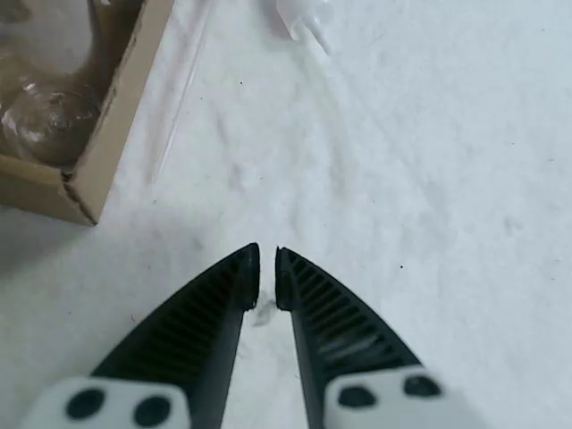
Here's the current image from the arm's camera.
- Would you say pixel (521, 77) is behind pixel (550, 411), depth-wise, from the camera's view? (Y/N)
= Y
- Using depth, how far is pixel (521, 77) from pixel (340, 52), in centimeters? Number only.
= 13.9
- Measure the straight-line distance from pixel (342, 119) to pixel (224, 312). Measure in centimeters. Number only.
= 15.3
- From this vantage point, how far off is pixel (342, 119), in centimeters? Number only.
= 23.0
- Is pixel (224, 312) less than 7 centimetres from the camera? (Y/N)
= N
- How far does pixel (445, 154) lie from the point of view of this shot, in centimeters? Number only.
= 24.5
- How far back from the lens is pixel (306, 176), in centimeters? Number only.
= 21.4
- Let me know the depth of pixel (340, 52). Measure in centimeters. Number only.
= 24.2
